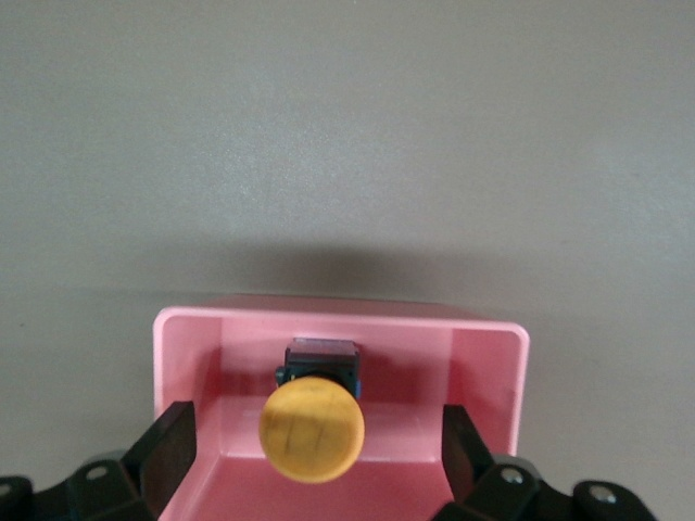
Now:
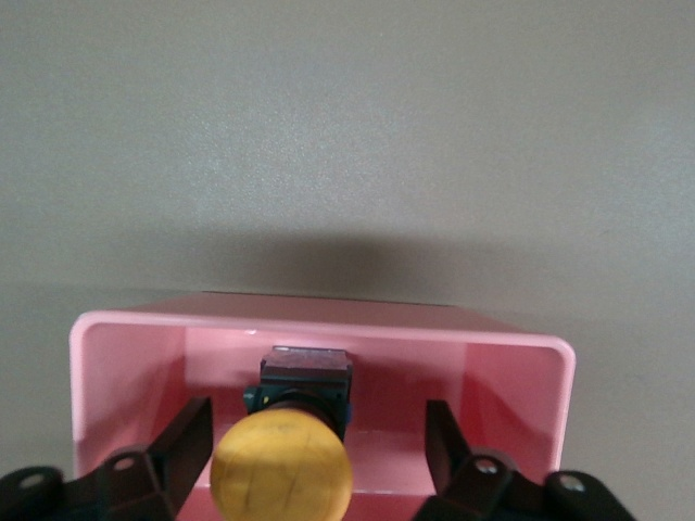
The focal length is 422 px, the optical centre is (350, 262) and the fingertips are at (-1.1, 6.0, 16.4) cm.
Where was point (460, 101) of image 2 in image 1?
[445, 137]
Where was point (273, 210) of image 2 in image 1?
[292, 226]
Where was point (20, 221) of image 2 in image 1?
[85, 237]
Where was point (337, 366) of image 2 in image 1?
[347, 352]
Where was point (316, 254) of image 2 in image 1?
[328, 262]
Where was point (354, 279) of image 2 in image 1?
[359, 282]
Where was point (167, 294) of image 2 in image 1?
[206, 296]
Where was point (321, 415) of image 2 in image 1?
[340, 383]
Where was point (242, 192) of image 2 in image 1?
[268, 212]
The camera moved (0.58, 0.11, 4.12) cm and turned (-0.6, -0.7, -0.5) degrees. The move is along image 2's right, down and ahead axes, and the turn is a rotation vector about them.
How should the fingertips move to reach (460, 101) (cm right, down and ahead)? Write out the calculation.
Same point in image 1: (445, 137)
Lens distortion: small
Corrected for the turn = (445, 137) rotated by (0.6, 0.7, 0.5) degrees = (452, 133)
Shift in y = 133 - 101 = 32 px
Pixels from centre = 133 - 262 = -129 px
Depth = (focal length * move down - pixels from centre * move ahead) / shift = (422 * 0.11 - (-129) * 4.12) / 32 = (46.42 - (-531.48)) / 32 = 577.9 / 32 = 18.1 cm
Right of the camera = (x - centre x) * depth / focal length = (460 - 350) * 18.1 / 422 = 4.7 cm
Down from the camera = (y - centre y) * depth / focal length = (101 - 262) * 18.1 / 422 = -6.9 cm
From the fingertips = (right, down, depth) - fingertips = (4.7, -6.9, 18.1) - (-1.1, 6.0, 16.4) = (5.8, -12.9, 1.7) cm
Between the fingers? no
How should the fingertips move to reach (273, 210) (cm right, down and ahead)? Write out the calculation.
Same point in image 1: (292, 226)
Lens distortion: small
Corrected for the turn = (292, 226) rotated by (0.6, 0.7, 0.5) degrees = (298, 221)
Shift in x = 298 - 273 = 25 px
Pixels from centre = 298 - 350 = -52 px
Depth = (focal length * move right - pixels from centre * move ahead) / shift = (422 * 0.58 - (-52) * 4.12) / 25 = (244.76 - (-214.24)) / 25 = 459 / 25 = 18.4 cm
Right of the camera = (x - centre x) * depth / focal length = (273 - 350) * 18.4 / 422 = -3.4 cm
Down from the camera = (y - centre y) * depth / focal length = (210 - 262) * 18.4 / 422 = -2.3 cm
From the fingertips = (right, down, depth) - fingertips = (-3.4, -2.3, 18.4) - (-1.1, 6.0, 16.4) = (-2.3, -8.3, 2.0) cm
Between the fingers? no
